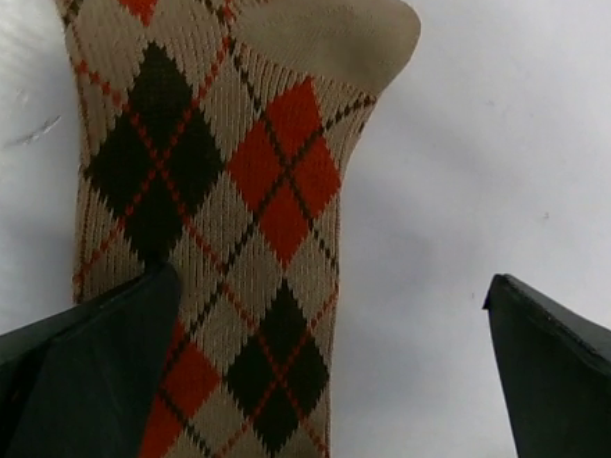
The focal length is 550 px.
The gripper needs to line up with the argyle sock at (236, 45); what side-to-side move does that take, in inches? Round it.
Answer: 1 inch to the left
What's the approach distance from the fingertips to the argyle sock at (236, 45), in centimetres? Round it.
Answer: ~4 centimetres
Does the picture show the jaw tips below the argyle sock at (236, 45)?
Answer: yes
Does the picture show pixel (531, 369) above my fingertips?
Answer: no
